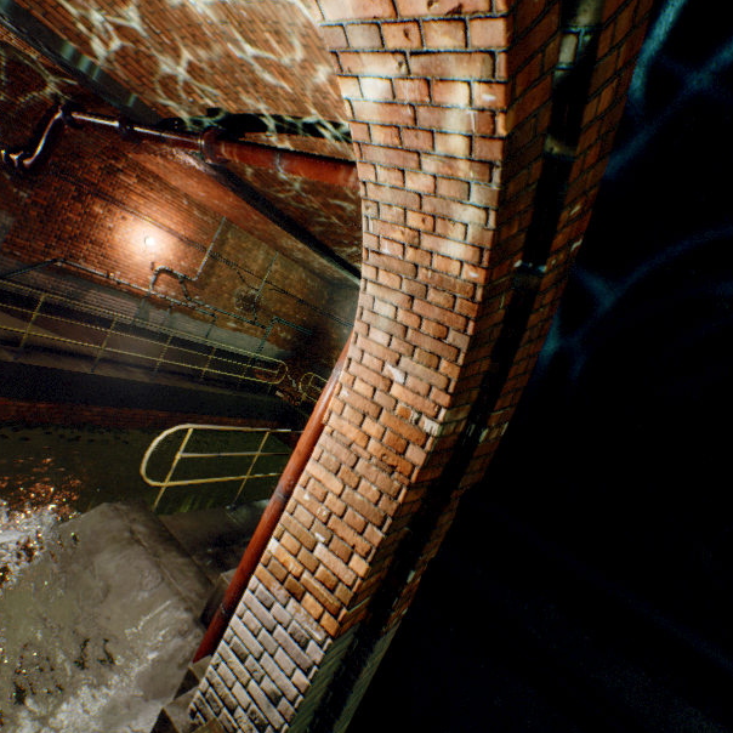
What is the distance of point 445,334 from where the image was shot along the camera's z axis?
6.21 feet

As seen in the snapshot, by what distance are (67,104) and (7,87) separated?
51.2 inches

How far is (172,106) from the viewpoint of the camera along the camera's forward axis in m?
4.61

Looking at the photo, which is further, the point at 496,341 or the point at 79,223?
the point at 79,223

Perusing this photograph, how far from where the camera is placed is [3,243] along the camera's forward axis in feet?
25.6

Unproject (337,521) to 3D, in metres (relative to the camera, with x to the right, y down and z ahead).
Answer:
(-0.16, 0.90, 2.26)

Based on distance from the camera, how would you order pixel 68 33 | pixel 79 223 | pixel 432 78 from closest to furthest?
pixel 432 78 < pixel 68 33 < pixel 79 223

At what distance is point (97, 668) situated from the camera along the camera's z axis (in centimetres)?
290

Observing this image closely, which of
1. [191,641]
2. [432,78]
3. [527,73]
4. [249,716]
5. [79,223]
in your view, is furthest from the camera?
[79,223]

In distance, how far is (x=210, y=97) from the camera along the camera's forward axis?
425cm

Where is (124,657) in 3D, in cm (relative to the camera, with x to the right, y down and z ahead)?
(-185, 223, 300)

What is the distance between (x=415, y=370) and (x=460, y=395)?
0.86 feet

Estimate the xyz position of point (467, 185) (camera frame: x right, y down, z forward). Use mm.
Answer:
(387, -688, 1471)

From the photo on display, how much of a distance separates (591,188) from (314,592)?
2526 mm

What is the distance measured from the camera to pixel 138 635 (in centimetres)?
316

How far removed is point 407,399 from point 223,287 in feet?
37.5

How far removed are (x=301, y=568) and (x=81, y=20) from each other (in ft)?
16.9

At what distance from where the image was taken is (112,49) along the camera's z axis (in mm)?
3933

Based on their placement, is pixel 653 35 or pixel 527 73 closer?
pixel 527 73

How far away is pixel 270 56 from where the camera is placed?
317 centimetres

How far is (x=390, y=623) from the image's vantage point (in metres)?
2.35

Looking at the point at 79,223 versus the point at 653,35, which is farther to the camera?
the point at 79,223

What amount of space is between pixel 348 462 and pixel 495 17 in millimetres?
2012
